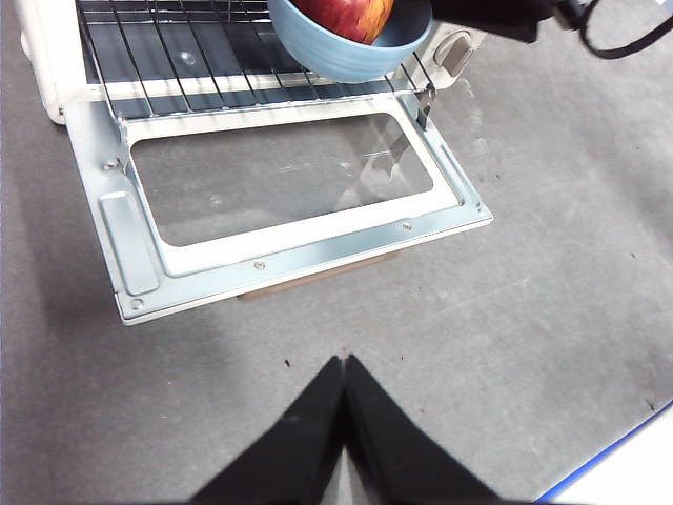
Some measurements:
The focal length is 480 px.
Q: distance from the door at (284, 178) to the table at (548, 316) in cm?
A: 26.6cm
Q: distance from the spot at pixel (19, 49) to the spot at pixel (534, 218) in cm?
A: 48.7cm
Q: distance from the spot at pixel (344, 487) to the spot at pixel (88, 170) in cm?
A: 25.8cm
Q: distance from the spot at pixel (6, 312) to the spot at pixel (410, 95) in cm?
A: 36.3cm
